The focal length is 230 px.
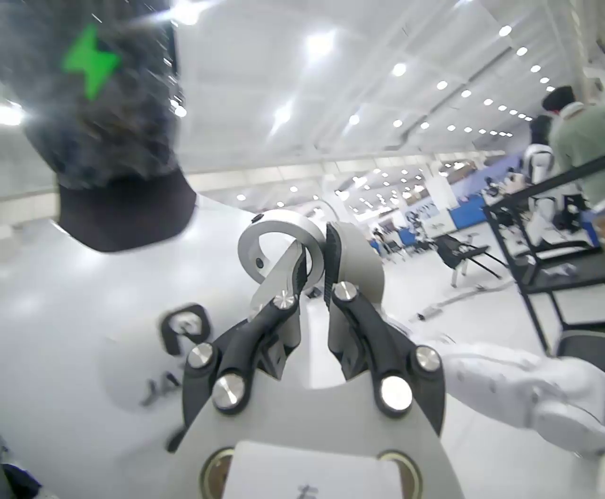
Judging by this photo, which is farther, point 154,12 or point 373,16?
point 373,16

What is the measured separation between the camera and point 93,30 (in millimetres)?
152

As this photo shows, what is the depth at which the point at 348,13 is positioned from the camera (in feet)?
9.298

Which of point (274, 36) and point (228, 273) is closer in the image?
point (228, 273)

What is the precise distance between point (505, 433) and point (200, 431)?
1.711 meters

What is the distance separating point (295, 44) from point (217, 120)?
5.577 feet

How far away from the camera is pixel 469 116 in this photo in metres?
5.660

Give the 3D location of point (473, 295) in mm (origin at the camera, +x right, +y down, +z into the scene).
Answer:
(1954, 656, 2621)

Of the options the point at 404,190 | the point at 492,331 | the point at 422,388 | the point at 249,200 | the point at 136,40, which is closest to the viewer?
the point at 422,388

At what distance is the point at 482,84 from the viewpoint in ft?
15.409

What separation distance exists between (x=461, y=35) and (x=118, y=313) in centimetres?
560.4

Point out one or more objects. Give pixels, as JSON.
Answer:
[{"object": "silver metal ring", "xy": [283, 235]}]

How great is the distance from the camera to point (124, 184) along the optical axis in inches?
7.84

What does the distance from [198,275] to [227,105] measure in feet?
13.783

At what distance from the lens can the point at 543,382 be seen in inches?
9.97

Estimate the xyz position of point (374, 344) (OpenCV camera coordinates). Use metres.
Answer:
(0.021, 0.033, 0.070)

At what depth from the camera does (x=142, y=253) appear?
0.600 ft

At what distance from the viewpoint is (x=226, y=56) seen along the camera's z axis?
2.876 meters
